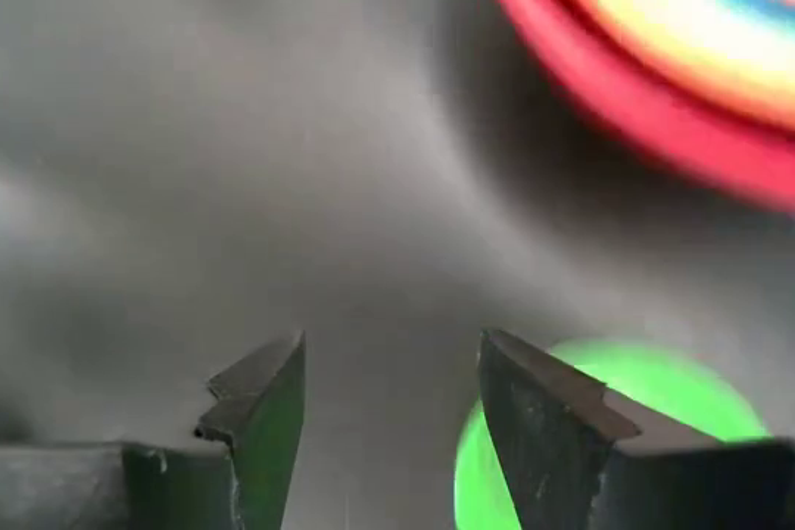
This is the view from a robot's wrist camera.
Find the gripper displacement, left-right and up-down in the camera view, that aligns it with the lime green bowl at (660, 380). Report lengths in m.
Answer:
Needs 0.143 m right and 0.075 m down to point at the lime green bowl.
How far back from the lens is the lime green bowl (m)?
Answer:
About 0.227 m.
